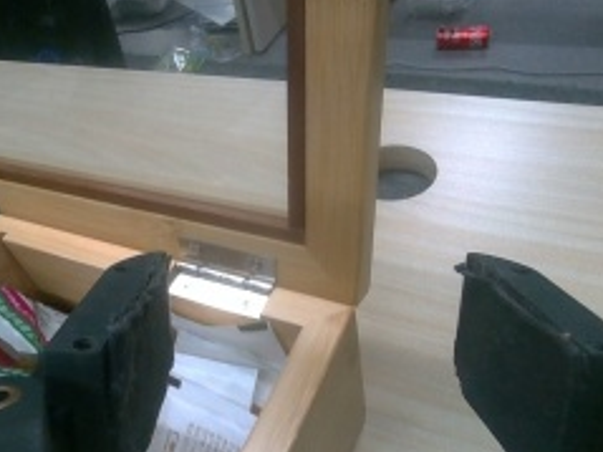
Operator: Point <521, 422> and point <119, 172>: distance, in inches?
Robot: About 6.5 in apart.
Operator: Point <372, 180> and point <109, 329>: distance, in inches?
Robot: About 4.0 in apart.
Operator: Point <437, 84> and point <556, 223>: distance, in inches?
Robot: About 50.8 in apart.
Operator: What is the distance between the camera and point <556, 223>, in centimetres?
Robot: Point <556, 223> sits about 28.2 cm away.
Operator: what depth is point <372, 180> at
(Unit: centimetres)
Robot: That's 15.9 cm.
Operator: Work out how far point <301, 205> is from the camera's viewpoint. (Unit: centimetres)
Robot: The depth is 16.4 cm.
